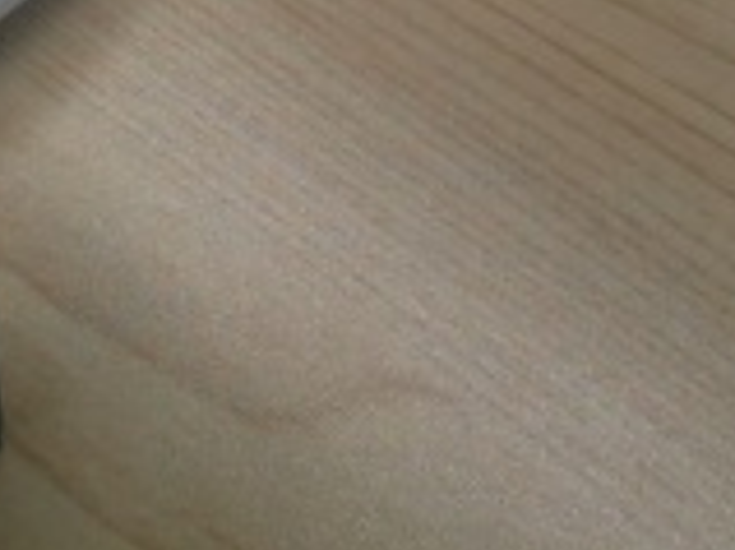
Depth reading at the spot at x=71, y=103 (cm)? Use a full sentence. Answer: The distance from the camera to the spot at x=71, y=103 is 11.2 centimeters.
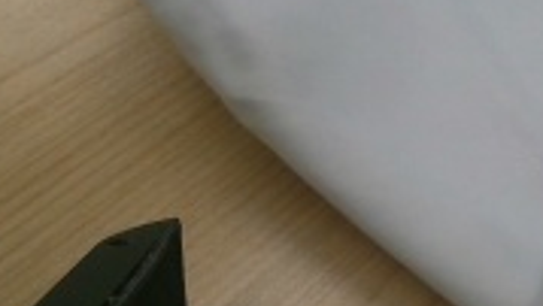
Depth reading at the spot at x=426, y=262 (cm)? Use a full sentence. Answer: The distance from the camera to the spot at x=426, y=262 is 11.5 centimeters.
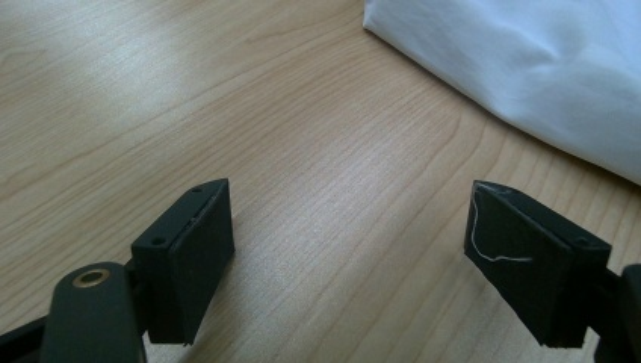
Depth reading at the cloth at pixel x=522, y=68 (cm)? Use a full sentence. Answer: The distance from the camera to the cloth at pixel x=522, y=68 is 12.9 centimeters.
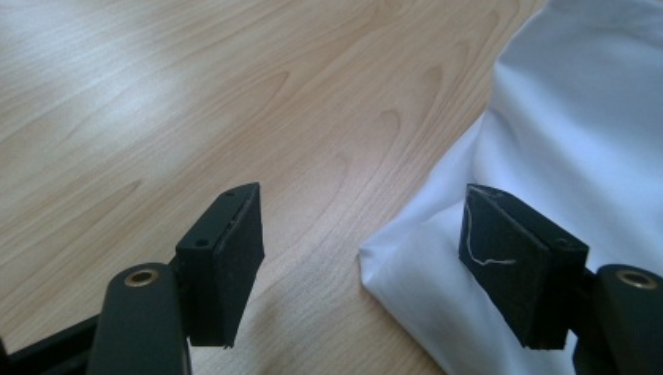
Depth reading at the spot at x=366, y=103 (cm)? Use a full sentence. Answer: The distance from the camera to the spot at x=366, y=103 is 19.0 centimeters.
